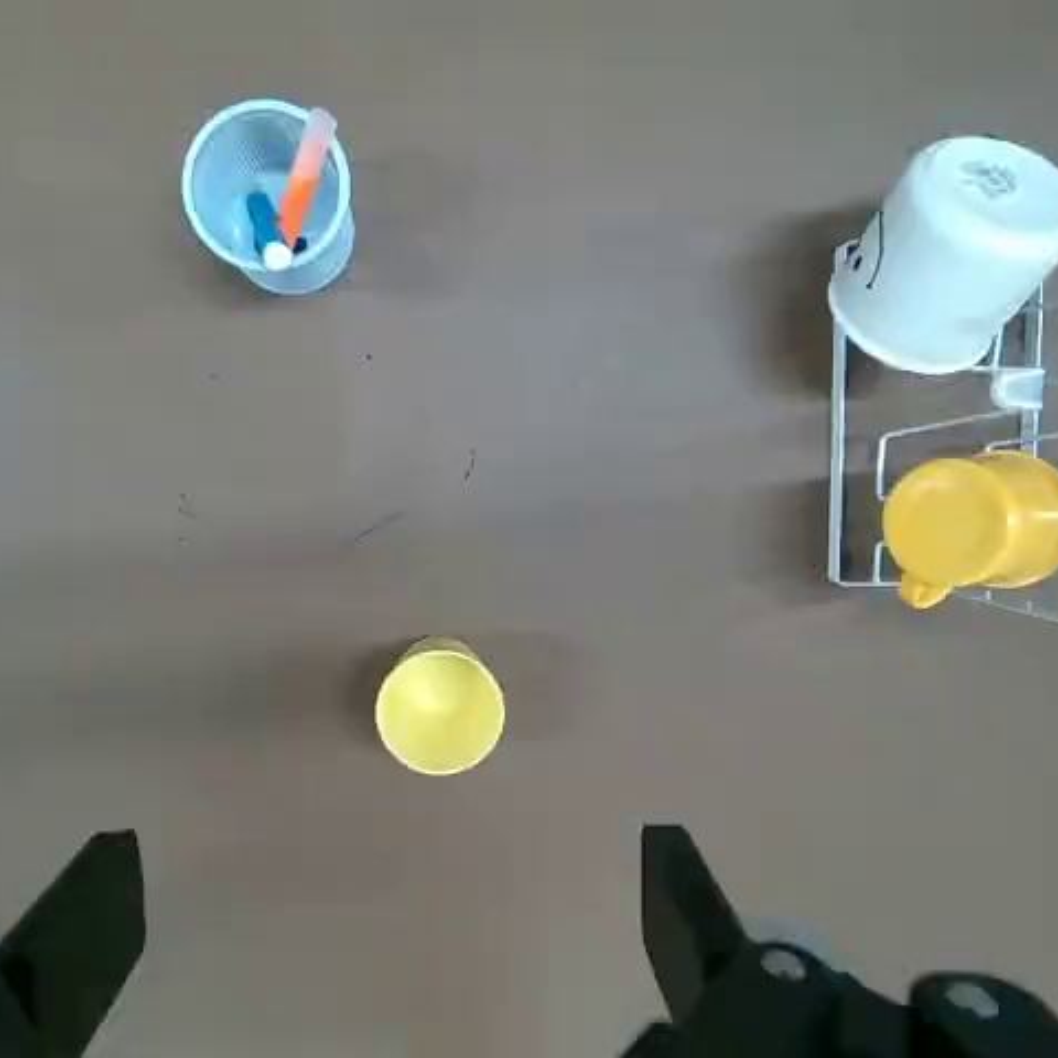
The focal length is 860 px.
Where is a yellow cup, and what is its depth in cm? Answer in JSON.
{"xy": [441, 706], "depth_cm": 53.4}
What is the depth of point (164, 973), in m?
0.611
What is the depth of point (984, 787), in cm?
59.9
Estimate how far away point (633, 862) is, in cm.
60.3
